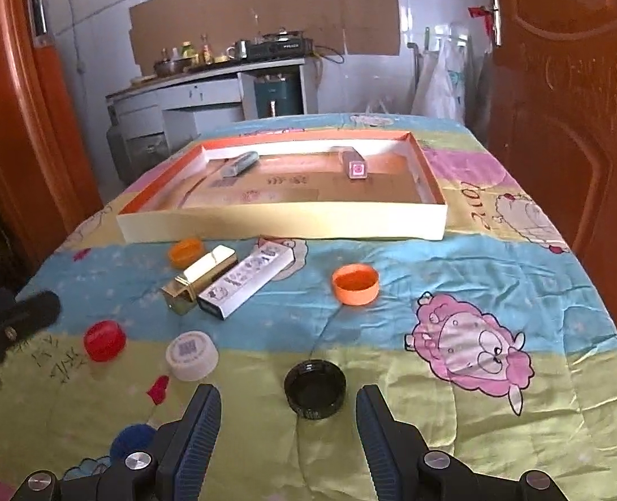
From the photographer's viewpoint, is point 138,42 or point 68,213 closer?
point 68,213

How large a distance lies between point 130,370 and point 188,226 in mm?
147

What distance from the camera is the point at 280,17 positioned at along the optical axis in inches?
72.69

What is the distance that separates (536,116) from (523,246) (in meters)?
0.670

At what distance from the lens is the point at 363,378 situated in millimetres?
171

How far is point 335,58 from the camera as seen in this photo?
1.938 metres

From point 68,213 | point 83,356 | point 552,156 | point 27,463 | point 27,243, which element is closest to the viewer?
point 27,463

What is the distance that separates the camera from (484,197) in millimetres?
347

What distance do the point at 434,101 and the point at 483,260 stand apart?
4.435 feet

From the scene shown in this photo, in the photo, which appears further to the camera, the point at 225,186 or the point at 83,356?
the point at 225,186

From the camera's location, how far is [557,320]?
19.3 centimetres

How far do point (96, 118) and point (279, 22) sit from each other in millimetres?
1633

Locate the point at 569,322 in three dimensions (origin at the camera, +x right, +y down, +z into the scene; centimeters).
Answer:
(18.3, 4.2, 19.0)

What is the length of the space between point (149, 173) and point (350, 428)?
487 millimetres

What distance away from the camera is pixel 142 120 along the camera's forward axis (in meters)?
1.833

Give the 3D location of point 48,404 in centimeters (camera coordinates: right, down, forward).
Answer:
(-16.7, 9.2, 16.1)

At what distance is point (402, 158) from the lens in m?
0.431

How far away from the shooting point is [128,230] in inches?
12.17

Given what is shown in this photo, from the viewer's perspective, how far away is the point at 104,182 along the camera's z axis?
2613mm

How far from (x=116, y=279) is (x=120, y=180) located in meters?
2.480

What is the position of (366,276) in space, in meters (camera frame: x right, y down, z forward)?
(0.038, 0.017, 0.230)

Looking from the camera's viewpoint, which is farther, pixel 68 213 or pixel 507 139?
pixel 507 139

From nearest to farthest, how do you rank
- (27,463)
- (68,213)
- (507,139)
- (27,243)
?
(27,463)
(27,243)
(68,213)
(507,139)
